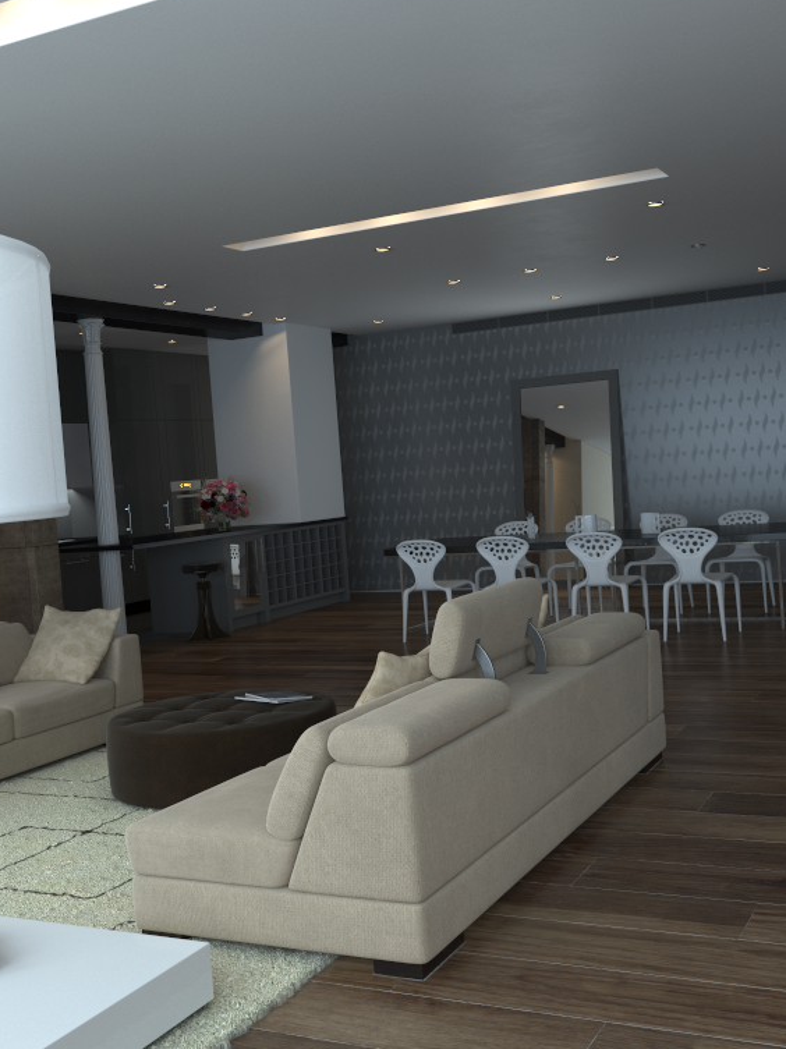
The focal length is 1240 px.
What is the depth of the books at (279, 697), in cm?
580.7
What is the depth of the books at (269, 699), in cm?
579.4
